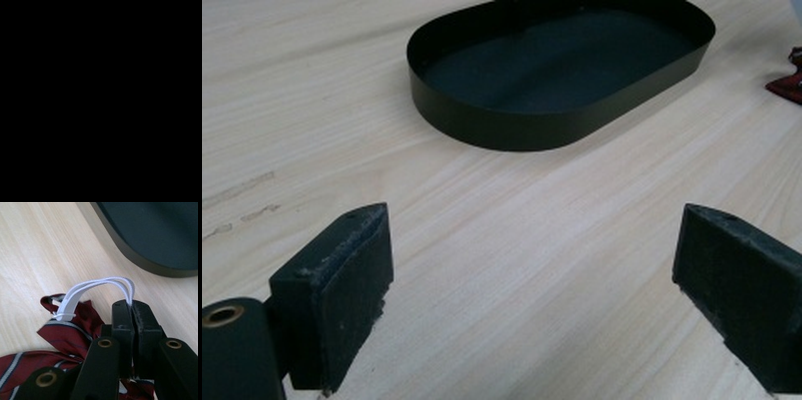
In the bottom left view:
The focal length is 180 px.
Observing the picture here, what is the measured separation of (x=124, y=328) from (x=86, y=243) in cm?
13.7

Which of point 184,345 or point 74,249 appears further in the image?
point 74,249

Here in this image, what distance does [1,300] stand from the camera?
191 millimetres

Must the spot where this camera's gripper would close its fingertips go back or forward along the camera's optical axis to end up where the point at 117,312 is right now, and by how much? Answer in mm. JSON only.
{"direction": "back", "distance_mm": 19}

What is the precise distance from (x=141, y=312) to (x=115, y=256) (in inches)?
4.28

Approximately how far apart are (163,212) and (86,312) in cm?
13.1

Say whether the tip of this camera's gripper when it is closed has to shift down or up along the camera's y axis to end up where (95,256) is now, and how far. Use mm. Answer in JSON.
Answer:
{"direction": "up", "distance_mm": 53}

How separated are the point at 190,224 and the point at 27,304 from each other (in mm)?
188

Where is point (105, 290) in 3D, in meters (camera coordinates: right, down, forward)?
(0.007, -0.010, 0.182)

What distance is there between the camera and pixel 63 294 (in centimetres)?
18.2

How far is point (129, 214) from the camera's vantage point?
0.19m

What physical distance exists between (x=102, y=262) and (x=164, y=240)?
6.8 cm

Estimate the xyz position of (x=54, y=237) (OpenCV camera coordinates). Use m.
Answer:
(-0.047, -0.067, 0.194)

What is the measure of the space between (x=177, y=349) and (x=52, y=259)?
6.33 inches

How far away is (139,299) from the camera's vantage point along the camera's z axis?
6.98 inches

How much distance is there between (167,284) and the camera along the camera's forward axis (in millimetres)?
177

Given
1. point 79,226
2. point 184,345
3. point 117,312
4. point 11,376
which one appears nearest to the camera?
point 184,345

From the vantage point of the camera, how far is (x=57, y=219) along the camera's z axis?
0.20 meters

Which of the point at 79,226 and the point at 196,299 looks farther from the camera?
the point at 79,226

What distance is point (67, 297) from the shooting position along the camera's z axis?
15.7cm

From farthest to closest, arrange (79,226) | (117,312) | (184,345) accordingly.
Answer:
(79,226) → (117,312) → (184,345)

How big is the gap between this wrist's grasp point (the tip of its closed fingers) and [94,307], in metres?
0.07

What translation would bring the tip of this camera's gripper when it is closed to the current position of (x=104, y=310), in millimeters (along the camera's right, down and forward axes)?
(-11, 3, 68)

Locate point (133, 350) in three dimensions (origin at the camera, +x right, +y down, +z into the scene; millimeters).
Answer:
(16, 23, 83)

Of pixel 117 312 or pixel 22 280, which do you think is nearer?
pixel 117 312

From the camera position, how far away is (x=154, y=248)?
18.1cm

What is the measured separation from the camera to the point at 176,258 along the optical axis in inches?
6.97
